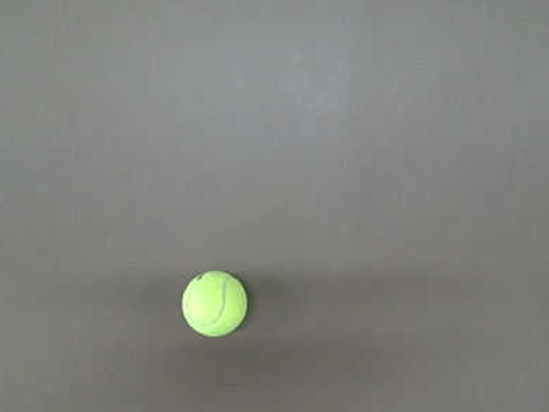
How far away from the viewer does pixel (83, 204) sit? about 57 cm
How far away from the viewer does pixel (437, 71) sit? about 56 cm
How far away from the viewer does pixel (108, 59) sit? about 55 cm
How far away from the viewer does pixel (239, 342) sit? about 59 cm
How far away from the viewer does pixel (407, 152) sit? about 56 cm
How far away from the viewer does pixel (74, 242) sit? about 58 cm
